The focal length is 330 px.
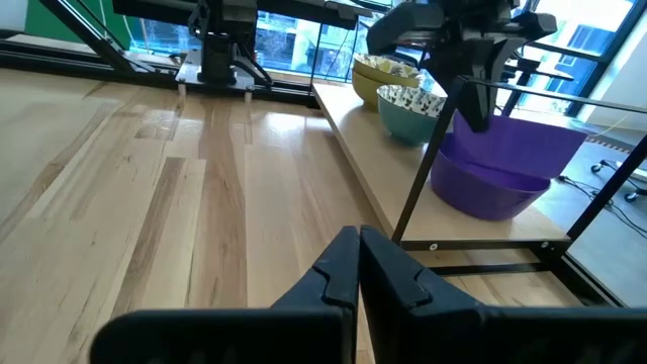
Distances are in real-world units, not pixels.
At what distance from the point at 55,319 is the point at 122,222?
9.3cm

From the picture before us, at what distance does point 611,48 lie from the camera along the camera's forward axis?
3.788 meters

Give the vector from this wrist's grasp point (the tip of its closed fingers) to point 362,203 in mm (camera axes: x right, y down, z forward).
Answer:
(26, 4, 274)

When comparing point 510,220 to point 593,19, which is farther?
point 593,19

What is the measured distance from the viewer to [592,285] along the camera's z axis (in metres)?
0.318

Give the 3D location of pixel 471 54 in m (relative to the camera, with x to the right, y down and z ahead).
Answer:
(0.113, -0.104, 0.265)

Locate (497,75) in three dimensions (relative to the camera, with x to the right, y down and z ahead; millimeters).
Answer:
(145, -94, 286)

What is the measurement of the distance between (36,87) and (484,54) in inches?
22.03

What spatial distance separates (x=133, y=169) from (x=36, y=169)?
0.267 feet

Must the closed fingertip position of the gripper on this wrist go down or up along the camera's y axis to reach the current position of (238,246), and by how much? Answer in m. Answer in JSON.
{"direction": "down", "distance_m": 0.036}

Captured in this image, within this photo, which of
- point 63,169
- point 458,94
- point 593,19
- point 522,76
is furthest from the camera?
point 593,19

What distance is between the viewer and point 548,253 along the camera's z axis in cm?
34.1

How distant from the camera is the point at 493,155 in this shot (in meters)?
0.307

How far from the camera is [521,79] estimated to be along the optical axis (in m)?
2.723

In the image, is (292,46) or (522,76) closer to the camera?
(522,76)

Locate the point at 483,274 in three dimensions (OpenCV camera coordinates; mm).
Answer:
(149, 88, 322)

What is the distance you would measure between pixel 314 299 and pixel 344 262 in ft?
0.058

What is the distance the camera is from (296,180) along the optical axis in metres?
0.395

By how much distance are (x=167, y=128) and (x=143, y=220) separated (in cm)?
18.2

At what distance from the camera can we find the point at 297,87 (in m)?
0.626

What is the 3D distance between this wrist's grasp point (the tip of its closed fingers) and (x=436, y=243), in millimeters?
194

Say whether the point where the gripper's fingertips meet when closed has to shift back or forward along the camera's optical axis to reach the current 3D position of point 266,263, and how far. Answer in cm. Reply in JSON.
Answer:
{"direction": "forward", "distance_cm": 17.1}

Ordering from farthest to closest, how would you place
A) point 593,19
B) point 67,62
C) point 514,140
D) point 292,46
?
1. point 593,19
2. point 292,46
3. point 67,62
4. point 514,140

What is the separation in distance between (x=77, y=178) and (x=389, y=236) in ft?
0.991

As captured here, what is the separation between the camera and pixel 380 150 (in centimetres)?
40.7

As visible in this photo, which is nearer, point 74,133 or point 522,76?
point 74,133

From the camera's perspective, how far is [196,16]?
50.2 cm
